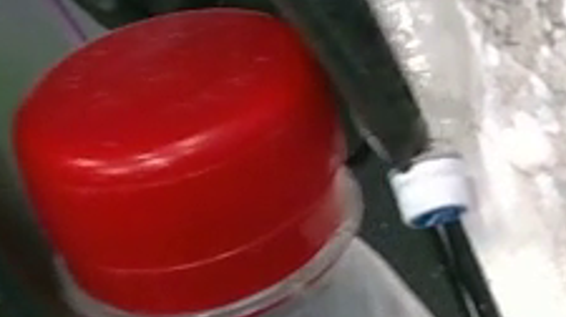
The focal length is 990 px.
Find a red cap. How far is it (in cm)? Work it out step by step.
Pixel: (177, 147)
Opposite edges: (44, 223), (331, 100)
Apparent span = √((331 − 44)² + (223 − 100)²) = 312 px
True span ≈ 2.9 cm
Distance = focal length × true span / apparent span = 990 × 2.9 / 312 = 9.2 cm
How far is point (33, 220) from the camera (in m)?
0.10
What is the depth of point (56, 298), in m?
0.10
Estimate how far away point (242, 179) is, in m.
0.09
